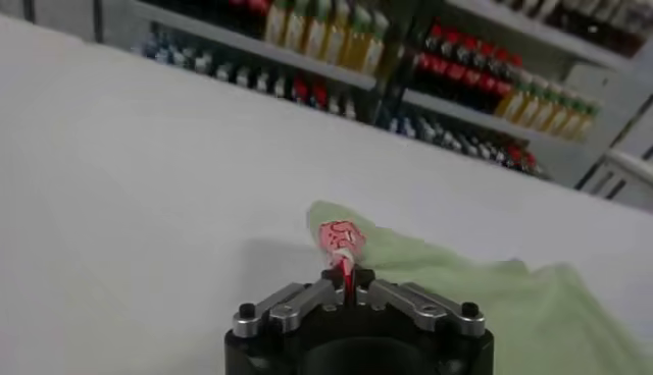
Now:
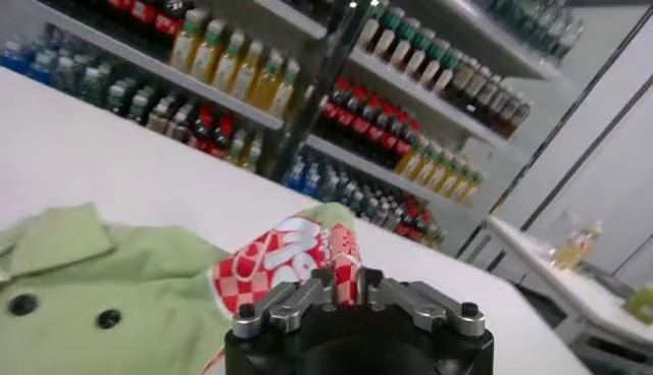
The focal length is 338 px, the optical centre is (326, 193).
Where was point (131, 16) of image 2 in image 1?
[226, 1]
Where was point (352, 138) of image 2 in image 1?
[447, 86]
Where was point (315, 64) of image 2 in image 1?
[407, 14]
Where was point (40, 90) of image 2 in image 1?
[214, 85]
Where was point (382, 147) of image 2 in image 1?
[480, 91]
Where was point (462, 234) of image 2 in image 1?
[575, 174]
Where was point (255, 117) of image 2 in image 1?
[348, 80]
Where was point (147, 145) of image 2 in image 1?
[306, 120]
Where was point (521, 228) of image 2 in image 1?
[644, 157]
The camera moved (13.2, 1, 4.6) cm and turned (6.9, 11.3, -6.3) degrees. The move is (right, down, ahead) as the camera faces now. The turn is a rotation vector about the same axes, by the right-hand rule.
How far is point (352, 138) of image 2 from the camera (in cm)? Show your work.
Match in image 1: (447, 86)
Lens distortion: small
Corrected for the turn = (447, 86) rotated by (-6.9, -11.3, 6.3) degrees = (382, 143)
Shift in x = 382 − 352 = 30 px
Pixels from centre = 382 − 326 = 56 px
Depth = (focal length × move right − pixels from centre × move ahead) ÷ shift = (338 × 13.2 − 56 × 4.6) ÷ 30 = (4461.6 − 257.6) ÷ 30 = 4204 ÷ 30 = 140.1 cm
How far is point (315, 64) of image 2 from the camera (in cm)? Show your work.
Match in image 1: (407, 14)
Lens distortion: small
Corrected for the turn = (407, 14) rotated by (-6.9, -11.3, 6.3) degrees = (352, 73)
Shift in x = 352 − 315 = 37 px
Pixels from centre = 352 − 326 = 26 px
Depth = (focal length × move right − pixels from centre × move ahead) ÷ shift = (338 × 13.2 − 26 × 4.6) ÷ 37 = (4461.6 − 119.6) ÷ 37 = 4342 ÷ 37 = 117.4 cm
